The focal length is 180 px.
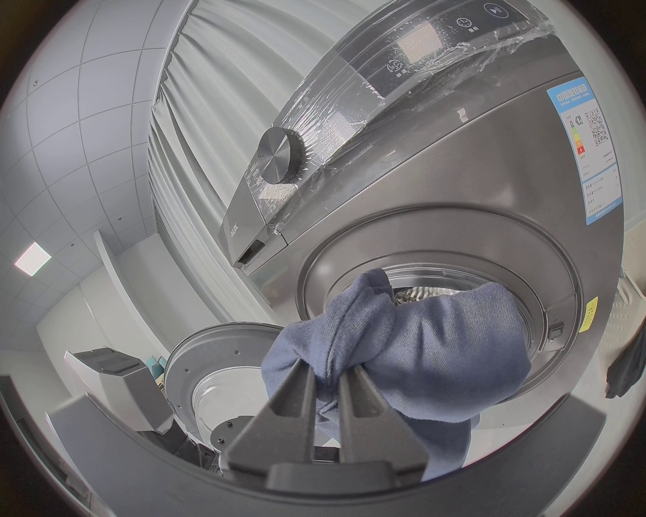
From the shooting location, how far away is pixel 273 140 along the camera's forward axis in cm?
15.4

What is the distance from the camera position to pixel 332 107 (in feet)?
0.39

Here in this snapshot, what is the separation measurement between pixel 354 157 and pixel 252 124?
2.910ft

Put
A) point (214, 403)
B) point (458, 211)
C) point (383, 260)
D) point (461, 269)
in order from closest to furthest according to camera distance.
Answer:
1. point (458, 211)
2. point (461, 269)
3. point (383, 260)
4. point (214, 403)

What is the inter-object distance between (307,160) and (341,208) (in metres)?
0.06

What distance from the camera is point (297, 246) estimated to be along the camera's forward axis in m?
0.23

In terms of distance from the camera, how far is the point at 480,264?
131 millimetres

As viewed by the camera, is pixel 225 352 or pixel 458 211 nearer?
pixel 458 211

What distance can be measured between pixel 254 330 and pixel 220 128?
113.1 cm

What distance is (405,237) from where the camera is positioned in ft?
0.53

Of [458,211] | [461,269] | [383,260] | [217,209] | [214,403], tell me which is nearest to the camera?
[458,211]

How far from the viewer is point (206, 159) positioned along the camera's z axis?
3.191ft

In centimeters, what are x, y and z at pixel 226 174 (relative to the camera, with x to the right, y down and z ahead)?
(-61.1, -52.6, 95.5)

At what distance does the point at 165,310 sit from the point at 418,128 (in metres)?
3.83

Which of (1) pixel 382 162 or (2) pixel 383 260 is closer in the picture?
(1) pixel 382 162

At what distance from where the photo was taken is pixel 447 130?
0.09 meters

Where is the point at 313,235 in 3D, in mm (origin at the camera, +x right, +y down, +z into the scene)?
(-12, -26, 208)

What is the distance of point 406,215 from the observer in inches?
5.74

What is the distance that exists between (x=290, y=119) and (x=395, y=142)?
4.23 inches

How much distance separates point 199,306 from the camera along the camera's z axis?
2704 millimetres

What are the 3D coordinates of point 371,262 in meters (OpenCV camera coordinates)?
(0.057, 0.006, 0.200)

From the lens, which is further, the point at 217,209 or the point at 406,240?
the point at 217,209

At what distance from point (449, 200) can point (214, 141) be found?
1280 mm
